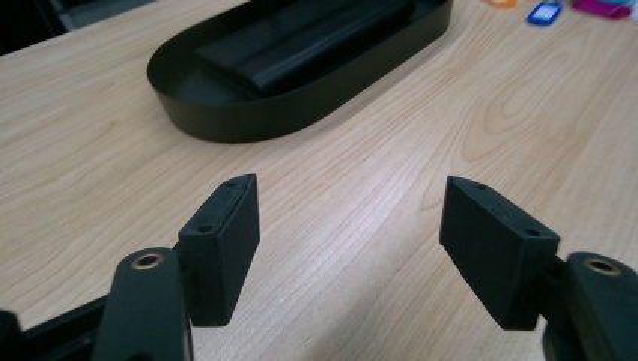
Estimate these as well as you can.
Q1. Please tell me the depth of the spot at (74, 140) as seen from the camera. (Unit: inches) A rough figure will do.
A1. approx. 9 in

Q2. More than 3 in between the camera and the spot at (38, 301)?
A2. yes

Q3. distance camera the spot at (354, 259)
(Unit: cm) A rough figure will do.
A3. approx. 15 cm

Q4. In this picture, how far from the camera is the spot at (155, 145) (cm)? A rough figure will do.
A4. approx. 23 cm

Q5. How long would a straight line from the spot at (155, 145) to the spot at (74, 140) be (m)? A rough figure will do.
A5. approx. 0.07 m

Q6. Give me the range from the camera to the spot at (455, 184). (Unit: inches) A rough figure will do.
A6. approx. 4 in

